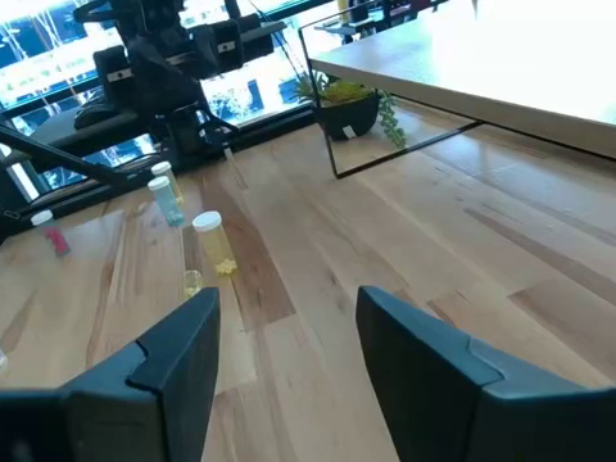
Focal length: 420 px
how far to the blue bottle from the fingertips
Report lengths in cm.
44.9
